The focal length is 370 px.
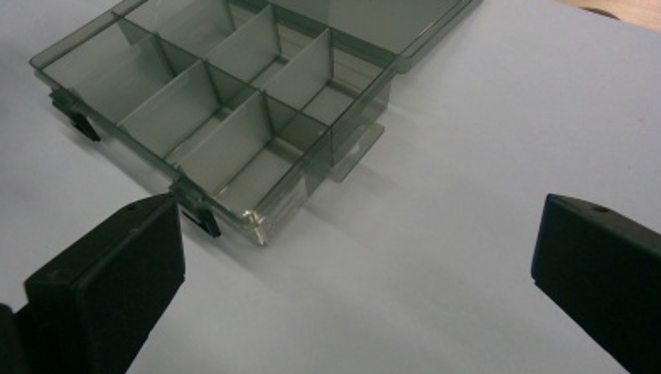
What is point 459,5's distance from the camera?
0.291 m

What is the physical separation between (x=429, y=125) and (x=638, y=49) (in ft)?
0.532

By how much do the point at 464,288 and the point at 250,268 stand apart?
109 mm

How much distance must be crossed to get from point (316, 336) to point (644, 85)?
260 mm

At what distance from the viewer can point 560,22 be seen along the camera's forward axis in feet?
0.909

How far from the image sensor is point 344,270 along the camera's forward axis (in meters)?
0.189

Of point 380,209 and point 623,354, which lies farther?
point 380,209

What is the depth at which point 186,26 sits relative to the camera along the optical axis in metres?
0.253

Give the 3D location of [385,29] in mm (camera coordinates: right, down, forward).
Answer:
(42, -122, 285)

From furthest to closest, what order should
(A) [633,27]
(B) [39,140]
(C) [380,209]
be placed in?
1. (A) [633,27]
2. (B) [39,140]
3. (C) [380,209]

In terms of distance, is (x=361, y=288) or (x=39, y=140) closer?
(x=361, y=288)

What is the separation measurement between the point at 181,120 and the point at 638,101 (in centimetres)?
28.7

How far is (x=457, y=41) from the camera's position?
0.274 m

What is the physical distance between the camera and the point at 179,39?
0.253 m

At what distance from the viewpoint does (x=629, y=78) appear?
24.5 centimetres

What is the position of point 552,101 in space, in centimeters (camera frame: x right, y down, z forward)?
(14.3, -5.5, 23.9)

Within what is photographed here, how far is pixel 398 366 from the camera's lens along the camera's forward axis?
0.543ft

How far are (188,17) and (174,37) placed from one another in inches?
0.67

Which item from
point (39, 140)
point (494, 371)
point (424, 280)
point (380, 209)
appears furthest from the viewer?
point (39, 140)

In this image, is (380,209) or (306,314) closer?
(306,314)

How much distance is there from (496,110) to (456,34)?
3.04 inches

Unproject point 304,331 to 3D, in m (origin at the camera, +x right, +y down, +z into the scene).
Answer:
(-0.013, 0.069, 0.175)

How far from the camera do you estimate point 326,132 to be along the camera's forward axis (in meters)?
0.183
